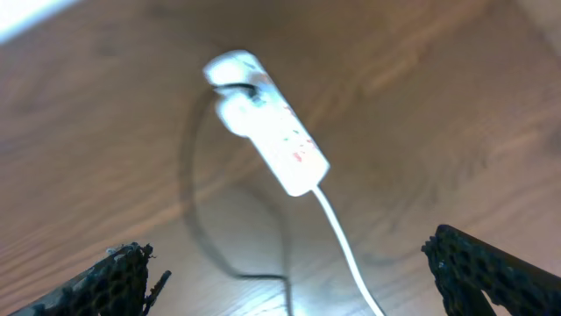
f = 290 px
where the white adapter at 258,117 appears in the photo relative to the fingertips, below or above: above
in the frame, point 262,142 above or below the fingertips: above
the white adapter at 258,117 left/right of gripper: left
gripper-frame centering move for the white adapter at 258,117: left: 26 millimetres, then down: 30 millimetres
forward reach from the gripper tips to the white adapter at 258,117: 264 millimetres
